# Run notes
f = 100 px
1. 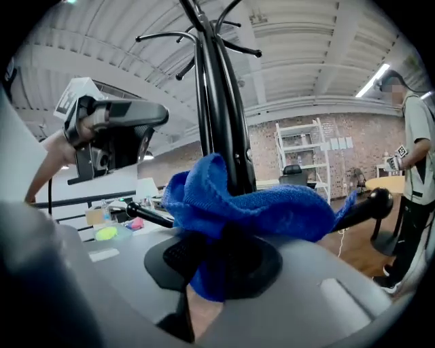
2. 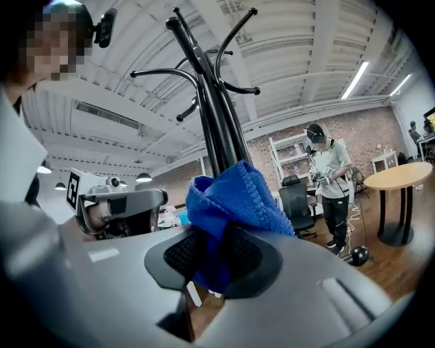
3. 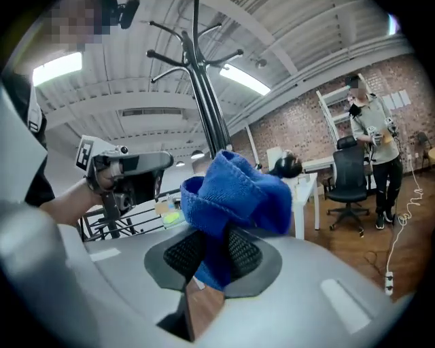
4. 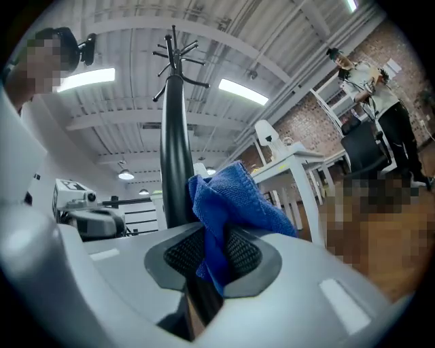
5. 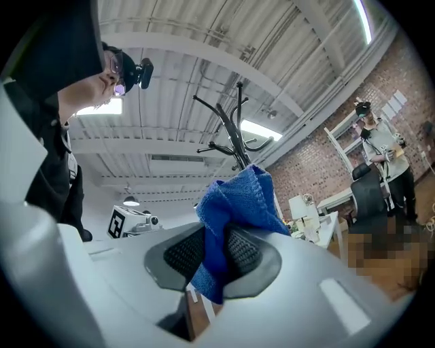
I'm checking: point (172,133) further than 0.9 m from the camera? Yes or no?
yes
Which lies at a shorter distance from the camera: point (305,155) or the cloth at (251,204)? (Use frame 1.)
the cloth at (251,204)
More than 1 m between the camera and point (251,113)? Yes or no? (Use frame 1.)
yes
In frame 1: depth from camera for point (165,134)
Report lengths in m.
4.05 m
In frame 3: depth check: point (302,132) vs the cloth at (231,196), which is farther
point (302,132)
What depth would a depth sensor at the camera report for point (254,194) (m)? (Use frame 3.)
0.09 m
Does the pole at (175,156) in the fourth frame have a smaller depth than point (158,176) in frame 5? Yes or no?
yes
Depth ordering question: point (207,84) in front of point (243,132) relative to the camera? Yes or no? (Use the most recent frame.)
yes
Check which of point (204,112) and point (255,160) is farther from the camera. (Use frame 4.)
point (255,160)
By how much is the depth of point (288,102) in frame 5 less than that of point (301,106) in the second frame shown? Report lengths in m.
0.37 m
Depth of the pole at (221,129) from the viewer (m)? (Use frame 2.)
0.14 m
